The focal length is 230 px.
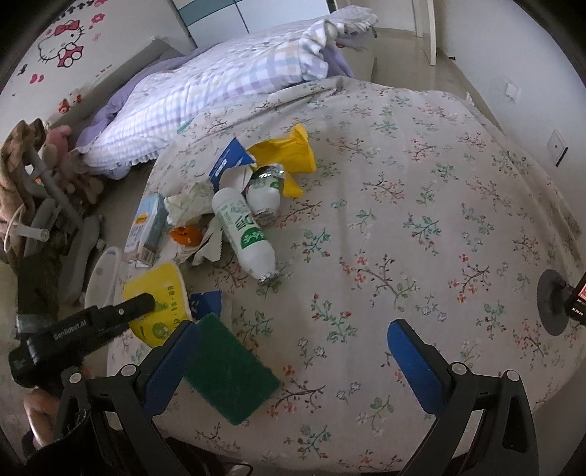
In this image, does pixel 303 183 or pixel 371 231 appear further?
pixel 303 183

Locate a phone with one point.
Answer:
(578,305)

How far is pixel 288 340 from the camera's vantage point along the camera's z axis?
20.3 cm

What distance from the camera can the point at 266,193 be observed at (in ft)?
0.83

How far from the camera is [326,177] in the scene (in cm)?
28.1

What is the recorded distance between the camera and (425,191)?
239 mm

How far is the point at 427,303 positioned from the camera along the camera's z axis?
18.7 centimetres

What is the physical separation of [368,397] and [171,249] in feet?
1.03

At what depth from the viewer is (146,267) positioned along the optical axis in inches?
11.92

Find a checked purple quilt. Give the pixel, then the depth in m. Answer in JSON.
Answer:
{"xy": [205, 95], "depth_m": 0.416}

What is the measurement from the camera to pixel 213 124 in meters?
0.38

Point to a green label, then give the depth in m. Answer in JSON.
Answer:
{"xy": [243, 230], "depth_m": 0.220}

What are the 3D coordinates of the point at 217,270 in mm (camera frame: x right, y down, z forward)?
(-92, 14, 259)

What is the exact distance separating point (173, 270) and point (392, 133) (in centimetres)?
36.0

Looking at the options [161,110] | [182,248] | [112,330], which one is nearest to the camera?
[112,330]

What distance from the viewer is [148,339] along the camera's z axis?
0.17 meters

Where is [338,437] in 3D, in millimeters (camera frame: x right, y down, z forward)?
(39, 158, 149)

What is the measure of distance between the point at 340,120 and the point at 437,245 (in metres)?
0.27

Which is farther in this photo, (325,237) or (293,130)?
(293,130)

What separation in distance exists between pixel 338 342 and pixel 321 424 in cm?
7.9

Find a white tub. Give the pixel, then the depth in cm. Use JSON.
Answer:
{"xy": [102, 278], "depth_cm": 41.0}
